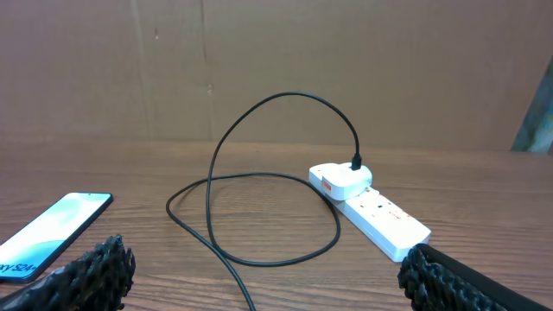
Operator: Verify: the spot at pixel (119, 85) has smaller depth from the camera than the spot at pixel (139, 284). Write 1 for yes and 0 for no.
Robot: 0
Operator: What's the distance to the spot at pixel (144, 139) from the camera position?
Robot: ~0.65m
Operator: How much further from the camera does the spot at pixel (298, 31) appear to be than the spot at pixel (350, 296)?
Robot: ~0.26m
